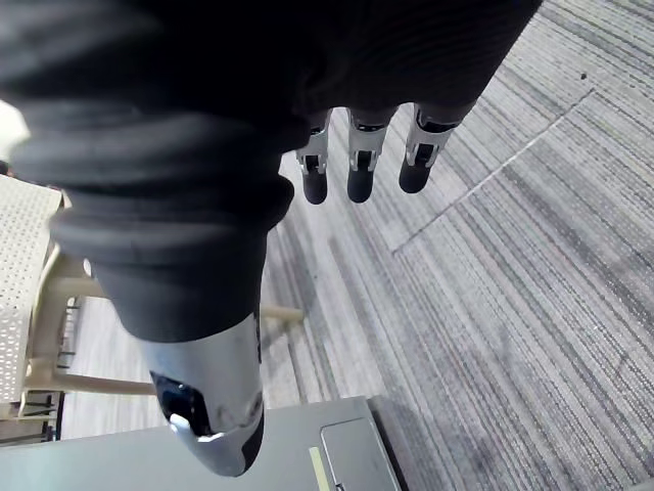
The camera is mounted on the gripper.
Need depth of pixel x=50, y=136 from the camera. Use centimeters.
about 4.0 cm
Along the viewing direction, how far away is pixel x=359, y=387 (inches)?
about 20.1 in
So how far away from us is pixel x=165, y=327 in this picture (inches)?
about 1.9 in
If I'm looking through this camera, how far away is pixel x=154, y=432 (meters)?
about 0.288 m
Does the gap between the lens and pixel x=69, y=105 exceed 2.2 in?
nope
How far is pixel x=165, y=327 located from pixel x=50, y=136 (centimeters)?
about 3.0 cm
